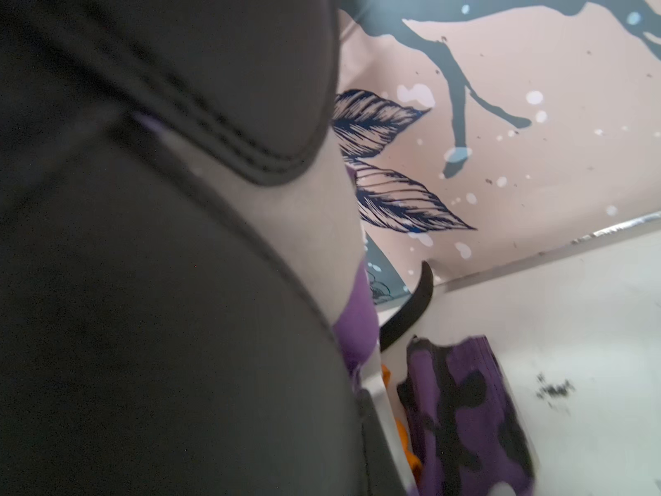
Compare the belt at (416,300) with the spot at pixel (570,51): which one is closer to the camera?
The spot at pixel (570,51), it seems.

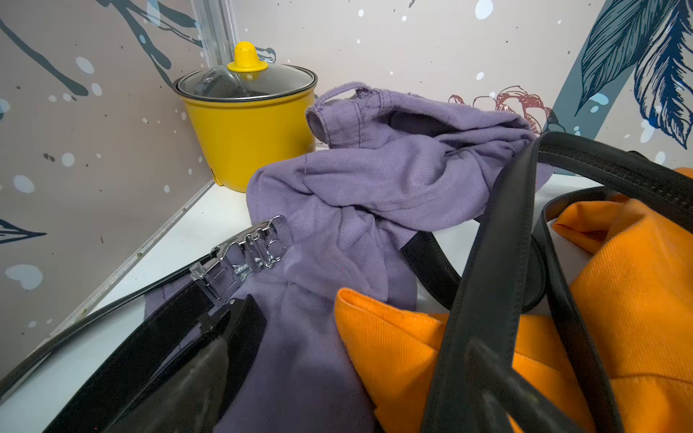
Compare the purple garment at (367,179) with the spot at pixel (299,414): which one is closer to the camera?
The spot at pixel (299,414), it seems.

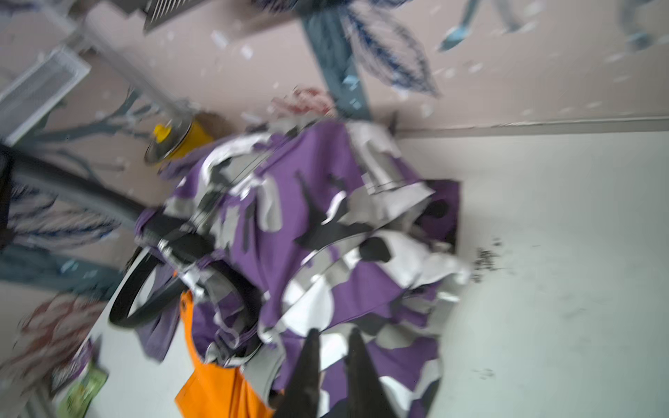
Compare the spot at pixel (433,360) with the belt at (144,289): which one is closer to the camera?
The spot at pixel (433,360), it seems.

